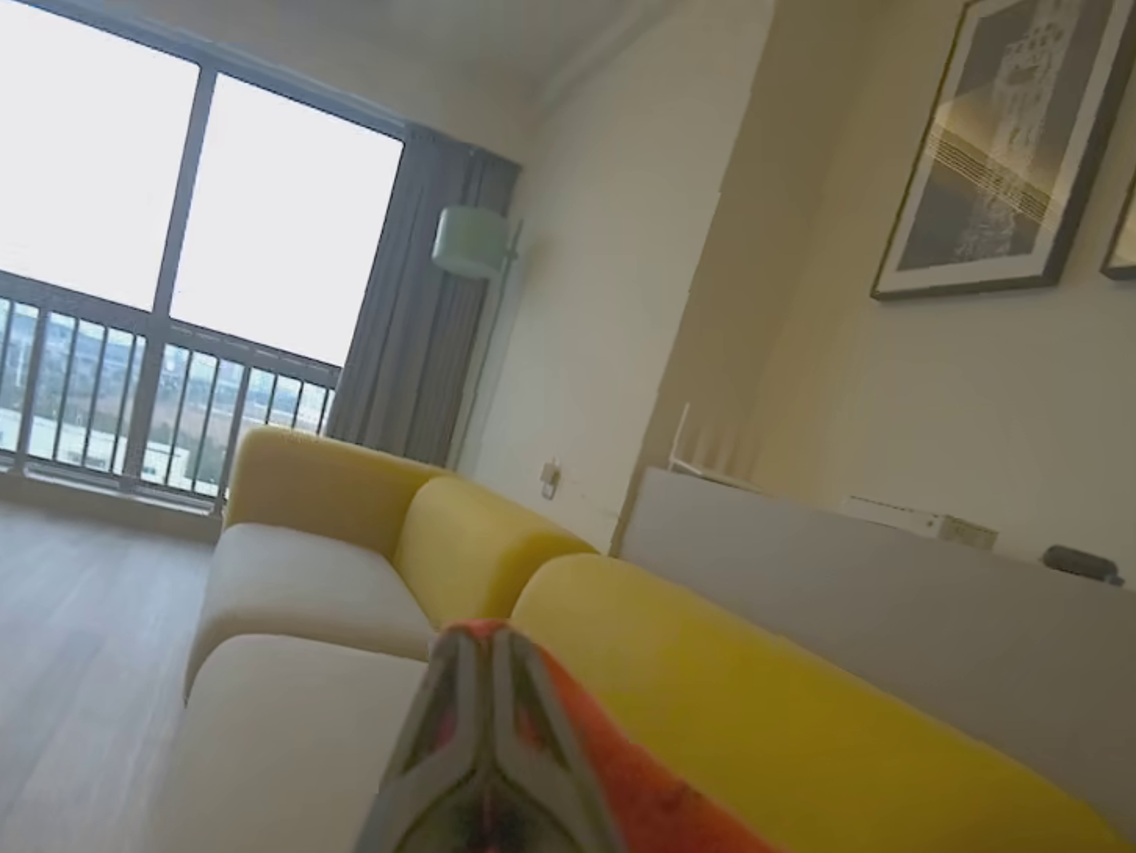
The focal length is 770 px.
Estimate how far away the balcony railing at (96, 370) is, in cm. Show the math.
Physical span ≈ 73.4 cm
Edge pixels: (68, 473), (115, 304)
Apparent span = √((115 - 68)² + (473 - 304)²) = 175 px
Depth = focal length · physical span / apparent span = 770 · 73.4 / 175 = 323.0 cm
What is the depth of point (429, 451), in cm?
345.5
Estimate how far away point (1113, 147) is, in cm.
119.0
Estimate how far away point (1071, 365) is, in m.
1.178
